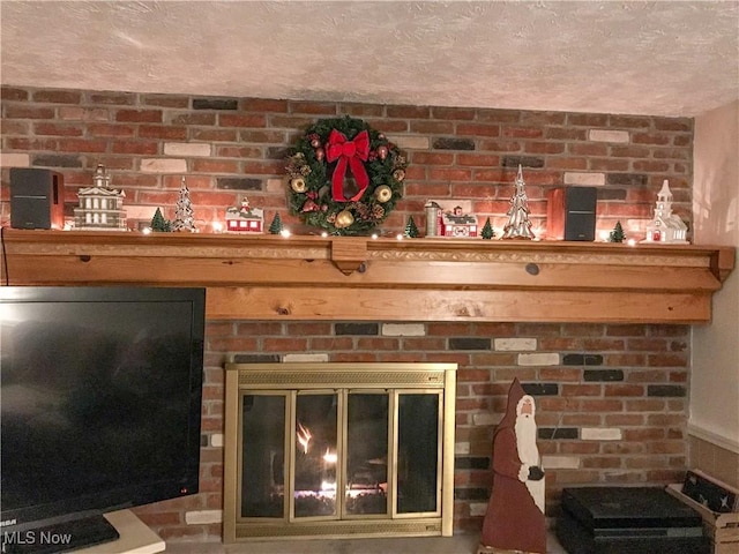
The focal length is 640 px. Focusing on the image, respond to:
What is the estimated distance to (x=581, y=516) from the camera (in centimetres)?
252

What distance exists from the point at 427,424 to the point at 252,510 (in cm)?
82

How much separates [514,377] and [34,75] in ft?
7.38

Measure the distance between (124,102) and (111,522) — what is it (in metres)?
1.59

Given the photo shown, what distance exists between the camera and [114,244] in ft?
7.79

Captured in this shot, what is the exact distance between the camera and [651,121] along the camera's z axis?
2781mm

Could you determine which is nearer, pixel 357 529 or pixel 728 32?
pixel 728 32

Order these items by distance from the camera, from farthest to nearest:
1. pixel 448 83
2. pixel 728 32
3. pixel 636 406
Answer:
pixel 636 406
pixel 448 83
pixel 728 32

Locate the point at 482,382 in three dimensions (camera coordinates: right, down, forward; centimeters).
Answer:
(49, 46, 277)

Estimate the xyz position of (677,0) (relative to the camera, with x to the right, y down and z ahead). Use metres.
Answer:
(0.78, -0.70, 1.62)

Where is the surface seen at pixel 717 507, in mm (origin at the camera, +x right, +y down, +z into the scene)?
(1353, 896, 2488)

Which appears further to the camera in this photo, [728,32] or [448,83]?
[448,83]

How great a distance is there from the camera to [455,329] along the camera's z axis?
9.02 feet

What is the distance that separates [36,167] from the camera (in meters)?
2.48

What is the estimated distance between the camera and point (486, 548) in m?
2.49

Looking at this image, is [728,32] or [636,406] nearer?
[728,32]

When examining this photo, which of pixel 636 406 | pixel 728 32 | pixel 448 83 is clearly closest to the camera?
pixel 728 32

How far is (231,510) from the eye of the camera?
2.64 meters

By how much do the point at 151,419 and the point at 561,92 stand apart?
1924mm

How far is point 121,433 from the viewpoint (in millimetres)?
2131

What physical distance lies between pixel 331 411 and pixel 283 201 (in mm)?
908

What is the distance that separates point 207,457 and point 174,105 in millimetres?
1447

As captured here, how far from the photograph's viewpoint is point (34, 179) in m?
2.37
